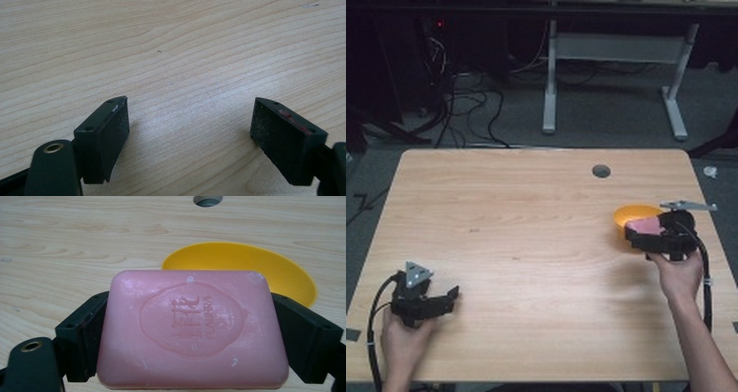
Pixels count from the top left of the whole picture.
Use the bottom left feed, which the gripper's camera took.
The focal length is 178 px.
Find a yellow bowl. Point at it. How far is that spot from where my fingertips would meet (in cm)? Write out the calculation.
Where the fingertips would meet: pixel (186, 307), depth ≈ 11.2 cm
Yellow bowl: pixel (262, 264), depth ≈ 16.4 cm
Forward = object depth - fingertip depth = 16.4 - 11.2 = 5.2 cm
Right of the fingertips ≈ 7.5 cm
Down from the fingertips ≈ -3.6 cm
Total distance = sqrt(forward^2 + right^2 + down^2) = sqrt(5.2^2 + 7.5^2 + (-3.6)^2) = 9.8 cm
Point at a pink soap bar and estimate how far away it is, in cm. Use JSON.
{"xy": [192, 329], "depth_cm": 7.1}
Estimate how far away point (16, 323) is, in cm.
23.7
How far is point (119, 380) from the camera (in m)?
0.067
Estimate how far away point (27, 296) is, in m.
0.259
